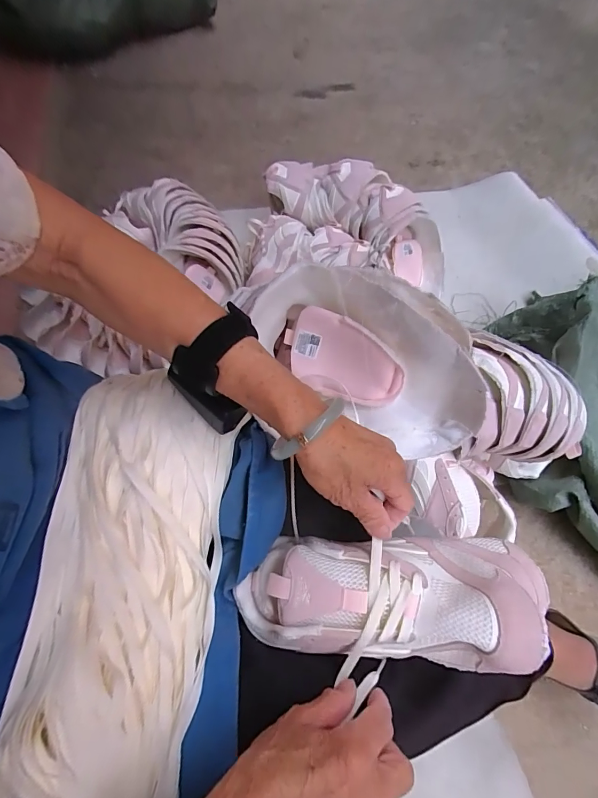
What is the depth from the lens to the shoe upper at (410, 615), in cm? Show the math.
Edges: (234, 593), (548, 609)
Physical size across the line of sight ~ 25.8 cm
Size in the image = sqrt((548 - 234)**2 + (609 - 593)**2) = 314 px
Focal length ~ 390 px
Depth = focal length * physical size / size in the image = 390 * 25.8 / 314 = 32.0 cm
